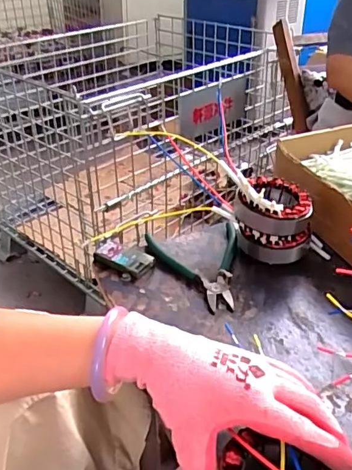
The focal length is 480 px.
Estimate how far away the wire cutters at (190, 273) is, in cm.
56.7
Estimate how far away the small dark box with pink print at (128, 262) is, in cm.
57.2
